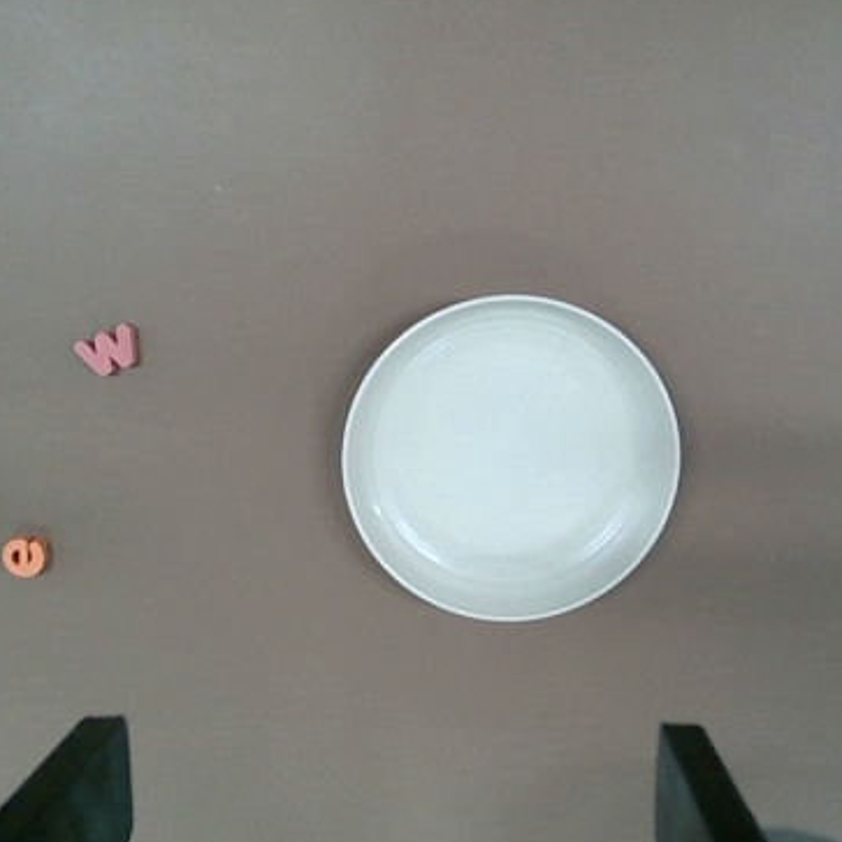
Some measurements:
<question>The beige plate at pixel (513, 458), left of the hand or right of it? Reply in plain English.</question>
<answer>Pretty sure it's right.</answer>
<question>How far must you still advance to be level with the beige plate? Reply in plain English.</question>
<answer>About 38.5 cm along the axis.</answer>
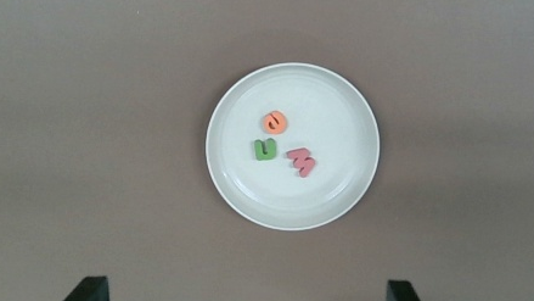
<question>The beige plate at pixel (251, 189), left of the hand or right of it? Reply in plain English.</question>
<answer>Pretty sure it's left.</answer>
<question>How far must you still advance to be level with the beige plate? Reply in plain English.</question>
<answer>About 39.8 cm along the axis.</answer>
